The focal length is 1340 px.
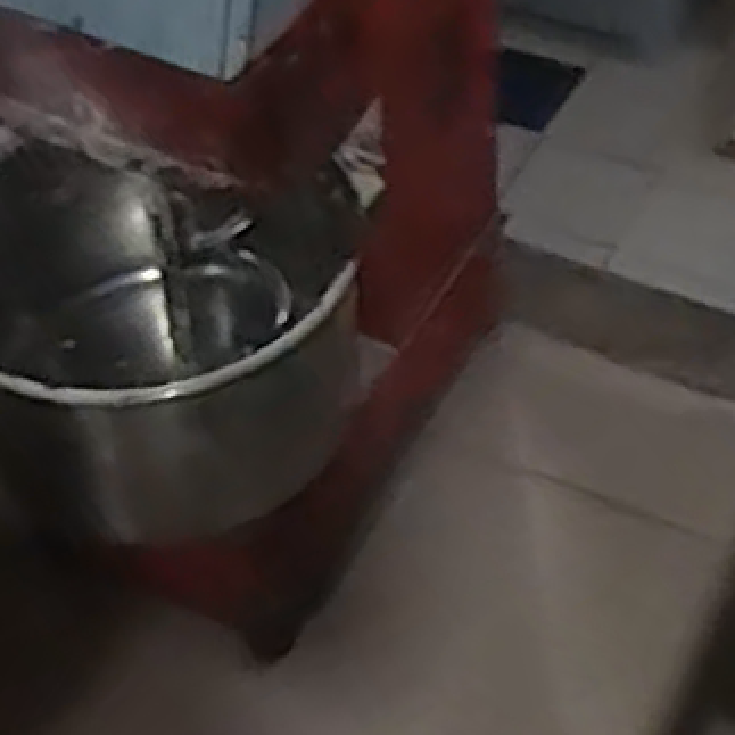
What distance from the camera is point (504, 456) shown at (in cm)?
177.1

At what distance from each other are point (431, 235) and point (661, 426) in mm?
404

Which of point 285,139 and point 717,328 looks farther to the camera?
point 717,328

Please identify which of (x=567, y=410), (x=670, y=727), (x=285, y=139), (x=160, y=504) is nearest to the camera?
(x=285, y=139)

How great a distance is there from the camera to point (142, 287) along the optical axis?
5.288ft

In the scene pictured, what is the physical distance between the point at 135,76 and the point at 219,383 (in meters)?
0.278

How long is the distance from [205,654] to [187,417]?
439mm

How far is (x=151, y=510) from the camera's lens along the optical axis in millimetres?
1369

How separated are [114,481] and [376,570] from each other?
546mm

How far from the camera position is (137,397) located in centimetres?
119.6

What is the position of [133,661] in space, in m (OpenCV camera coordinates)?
(-0.272, 0.344, 1.592)

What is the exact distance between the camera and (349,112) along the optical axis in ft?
4.419

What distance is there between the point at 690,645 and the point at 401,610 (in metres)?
0.380

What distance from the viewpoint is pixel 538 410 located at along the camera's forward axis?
178.5cm

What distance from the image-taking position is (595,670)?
1.611m

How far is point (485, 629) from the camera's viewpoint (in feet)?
5.563

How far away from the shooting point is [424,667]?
1.687 m

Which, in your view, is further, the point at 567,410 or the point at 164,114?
the point at 567,410

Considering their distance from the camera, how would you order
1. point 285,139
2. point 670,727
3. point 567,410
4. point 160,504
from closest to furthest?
point 285,139, point 160,504, point 670,727, point 567,410

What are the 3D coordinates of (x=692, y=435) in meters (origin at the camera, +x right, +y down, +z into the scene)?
(0.421, 0.088, 1.702)

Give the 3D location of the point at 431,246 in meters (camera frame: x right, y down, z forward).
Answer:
(0.078, -0.145, 1.626)

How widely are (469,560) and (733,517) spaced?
0.348 m

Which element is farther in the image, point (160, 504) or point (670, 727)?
point (670, 727)
